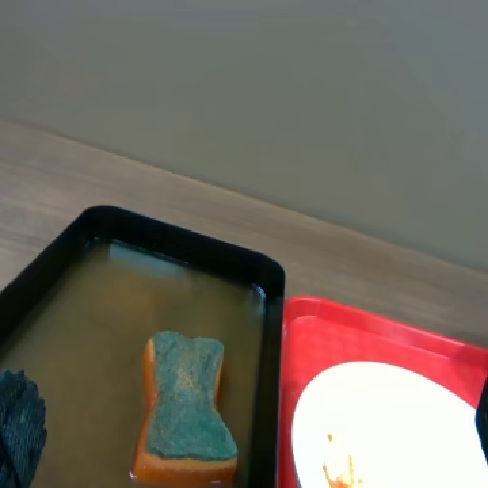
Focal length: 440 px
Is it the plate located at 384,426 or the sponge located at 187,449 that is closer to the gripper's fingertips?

The sponge.

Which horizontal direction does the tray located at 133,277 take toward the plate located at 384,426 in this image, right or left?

Right.

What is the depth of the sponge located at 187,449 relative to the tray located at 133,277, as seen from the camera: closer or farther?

Closer.

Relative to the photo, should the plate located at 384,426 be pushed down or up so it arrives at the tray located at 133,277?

Up.

